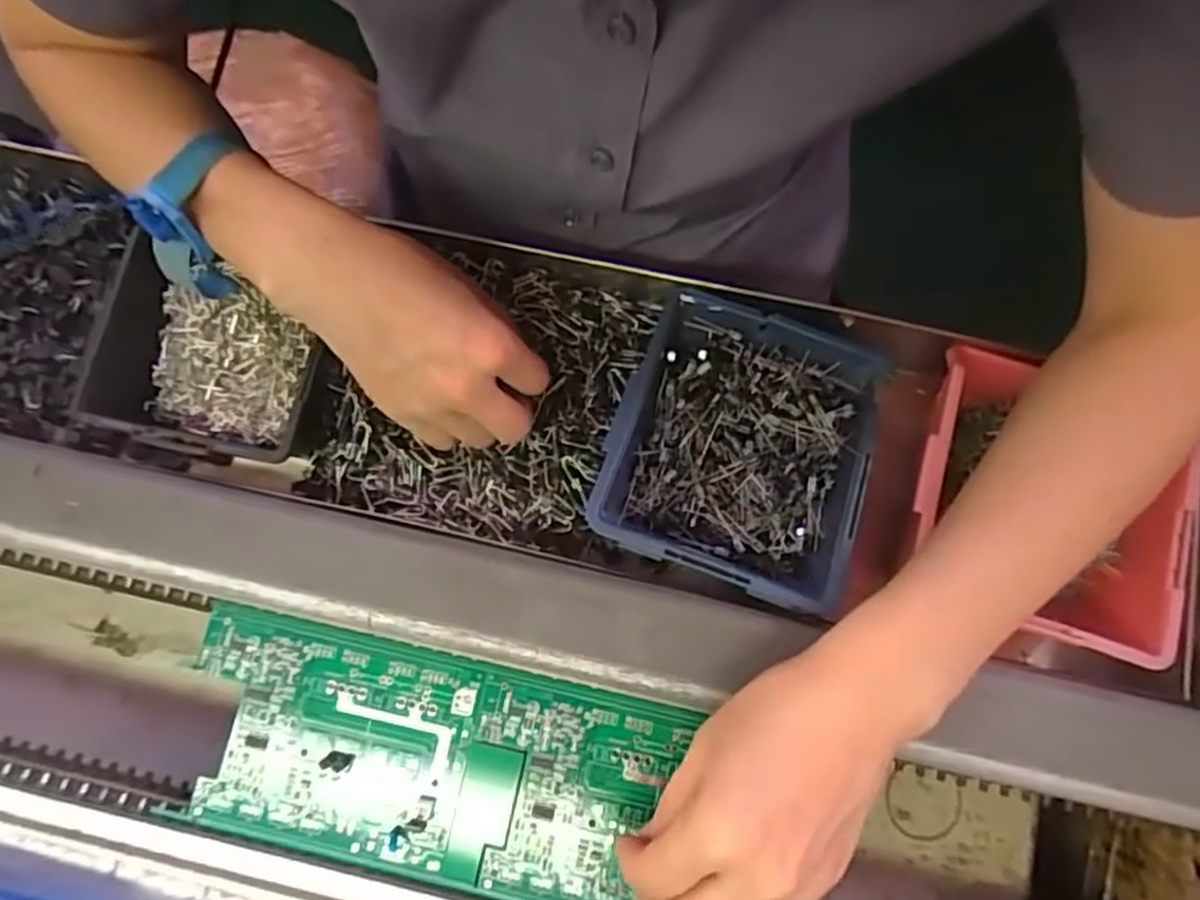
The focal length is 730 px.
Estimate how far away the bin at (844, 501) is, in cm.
36.4
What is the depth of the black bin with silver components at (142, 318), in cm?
38.0
